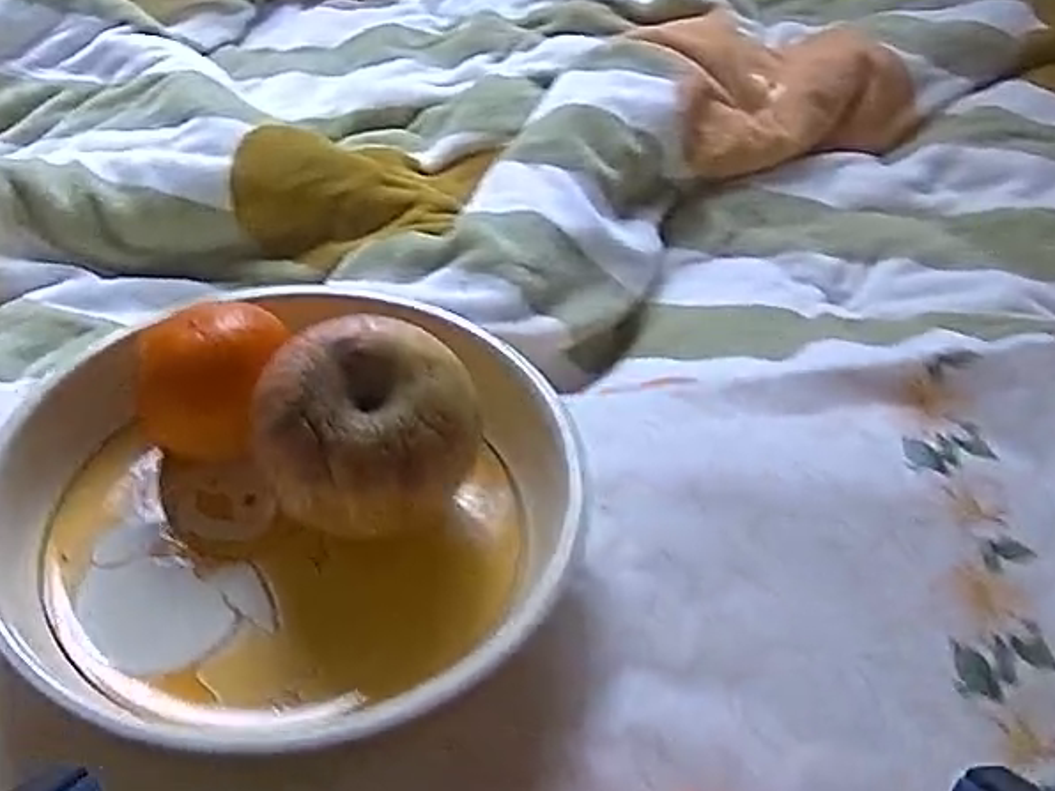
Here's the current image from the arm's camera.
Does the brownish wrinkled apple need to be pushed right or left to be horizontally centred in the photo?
Right
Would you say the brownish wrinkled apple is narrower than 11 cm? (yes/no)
Yes
